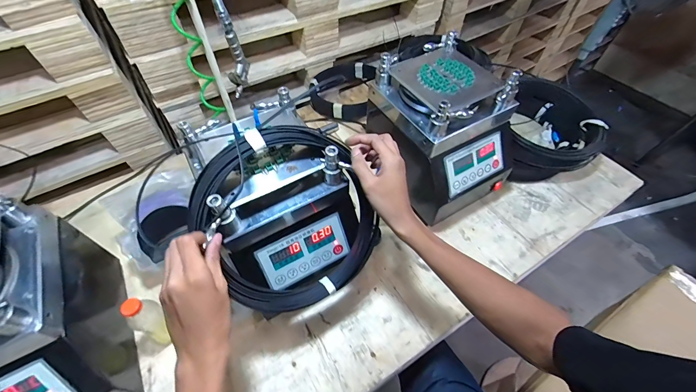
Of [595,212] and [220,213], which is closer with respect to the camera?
[220,213]

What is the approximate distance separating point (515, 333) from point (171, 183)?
2.141 ft

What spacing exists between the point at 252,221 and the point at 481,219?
0.546 meters

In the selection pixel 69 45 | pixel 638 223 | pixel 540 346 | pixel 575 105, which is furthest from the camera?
pixel 638 223

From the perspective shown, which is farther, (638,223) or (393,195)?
(638,223)

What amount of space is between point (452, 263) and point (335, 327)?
0.287 meters

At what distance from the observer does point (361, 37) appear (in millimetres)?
1069

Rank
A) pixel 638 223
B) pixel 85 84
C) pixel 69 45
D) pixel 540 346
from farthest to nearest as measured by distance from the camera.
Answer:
pixel 638 223
pixel 85 84
pixel 69 45
pixel 540 346

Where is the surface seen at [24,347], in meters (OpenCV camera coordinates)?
(-0.401, 0.188, 0.378)

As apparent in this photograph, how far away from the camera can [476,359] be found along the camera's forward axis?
123.7cm

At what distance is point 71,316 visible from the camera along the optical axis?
0.571 meters

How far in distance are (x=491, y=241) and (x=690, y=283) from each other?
56.8 centimetres

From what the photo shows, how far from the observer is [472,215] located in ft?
2.448

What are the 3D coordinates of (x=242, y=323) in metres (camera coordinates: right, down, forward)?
(-0.206, 0.248, 0.592)

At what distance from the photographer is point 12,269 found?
0.412m

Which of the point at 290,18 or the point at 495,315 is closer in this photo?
the point at 495,315

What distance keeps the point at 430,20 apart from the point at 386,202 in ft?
3.297

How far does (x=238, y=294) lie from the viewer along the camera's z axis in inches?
17.31

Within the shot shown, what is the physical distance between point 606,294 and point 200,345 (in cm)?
177.6

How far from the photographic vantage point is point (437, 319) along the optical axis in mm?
601

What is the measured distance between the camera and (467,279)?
16.35 inches

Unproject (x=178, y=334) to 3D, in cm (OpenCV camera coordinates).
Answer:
(-19.0, 15.5, 34.1)

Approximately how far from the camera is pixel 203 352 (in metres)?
0.335
